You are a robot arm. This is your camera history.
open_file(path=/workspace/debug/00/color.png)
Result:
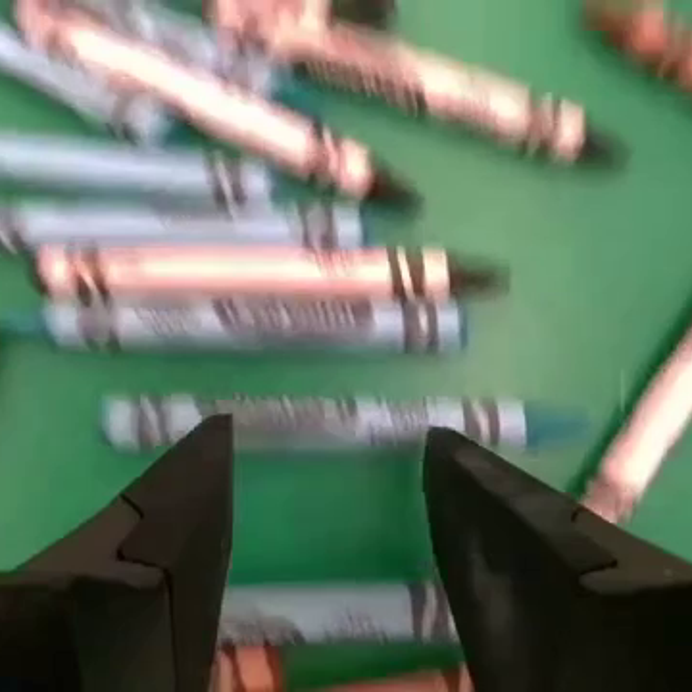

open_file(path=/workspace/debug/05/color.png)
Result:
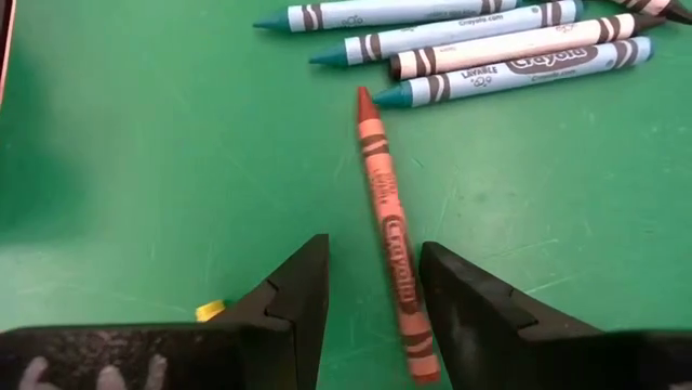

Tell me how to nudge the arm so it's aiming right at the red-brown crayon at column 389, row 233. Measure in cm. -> 0.2 to the right; 0.8 up
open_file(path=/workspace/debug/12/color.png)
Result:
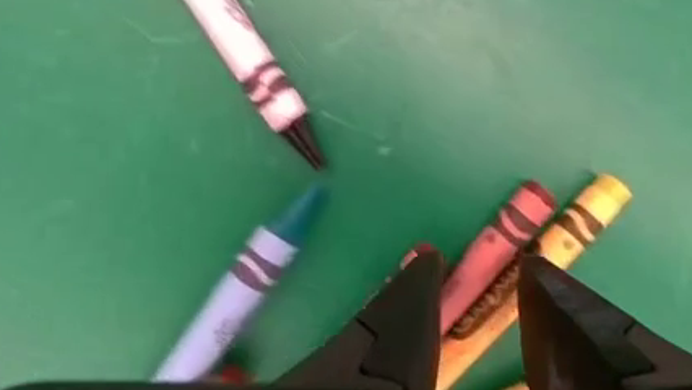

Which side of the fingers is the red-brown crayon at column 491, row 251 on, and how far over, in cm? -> 0.5 to the right
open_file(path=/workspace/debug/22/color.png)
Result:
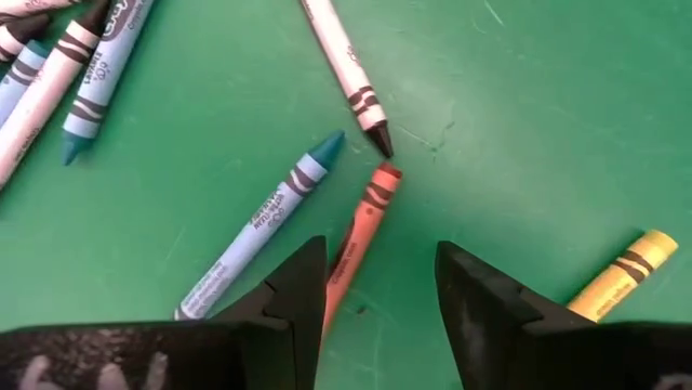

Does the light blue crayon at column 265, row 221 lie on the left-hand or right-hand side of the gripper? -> left
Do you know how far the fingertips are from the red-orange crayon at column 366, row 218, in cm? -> 1.3
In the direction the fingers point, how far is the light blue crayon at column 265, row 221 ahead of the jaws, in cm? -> 0.8
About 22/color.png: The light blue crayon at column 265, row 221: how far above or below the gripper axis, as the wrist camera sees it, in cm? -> 0.8 up
